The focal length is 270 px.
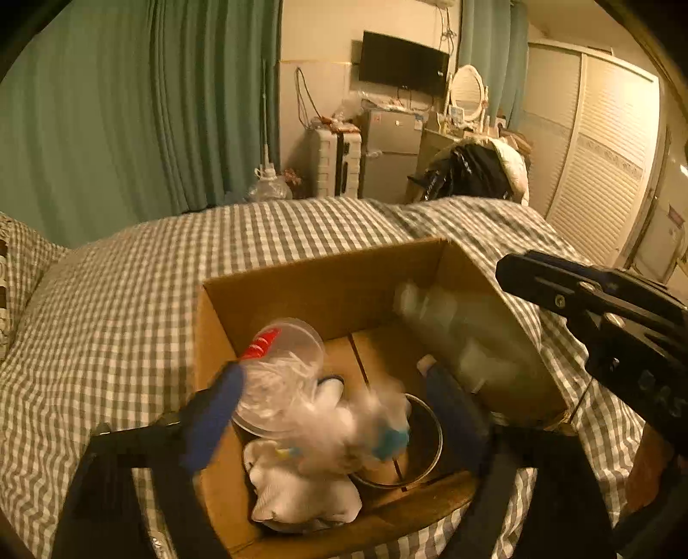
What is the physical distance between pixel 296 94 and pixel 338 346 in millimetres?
1877

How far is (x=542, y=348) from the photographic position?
26.9cm

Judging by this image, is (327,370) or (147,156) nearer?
(327,370)

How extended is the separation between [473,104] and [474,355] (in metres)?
2.356

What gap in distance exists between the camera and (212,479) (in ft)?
0.300

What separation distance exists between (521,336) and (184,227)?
0.480 meters

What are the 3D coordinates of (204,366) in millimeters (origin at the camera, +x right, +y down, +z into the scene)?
(-76, 42, 138)

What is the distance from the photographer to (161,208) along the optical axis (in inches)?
59.13

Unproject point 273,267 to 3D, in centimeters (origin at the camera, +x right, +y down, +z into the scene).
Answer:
(-4.4, -1.9, 18.5)

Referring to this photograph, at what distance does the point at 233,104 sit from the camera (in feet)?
4.619

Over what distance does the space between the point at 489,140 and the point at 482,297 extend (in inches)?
44.19

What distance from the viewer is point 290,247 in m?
0.358

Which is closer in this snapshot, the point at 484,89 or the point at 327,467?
the point at 327,467

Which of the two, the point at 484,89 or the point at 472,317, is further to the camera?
the point at 484,89

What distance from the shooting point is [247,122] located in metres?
1.542

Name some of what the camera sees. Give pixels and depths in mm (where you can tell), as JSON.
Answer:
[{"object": "open brown cardboard box", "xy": [327, 301], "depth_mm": 223}, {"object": "grey-and-white checked bedspread", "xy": [129, 301], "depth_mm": 279}, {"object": "round metal-rimmed container", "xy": [413, 447], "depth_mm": 190}, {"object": "blue star", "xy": [361, 422]}]

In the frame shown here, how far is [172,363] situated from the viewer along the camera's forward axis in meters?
0.231

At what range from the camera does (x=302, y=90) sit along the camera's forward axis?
4.674 ft
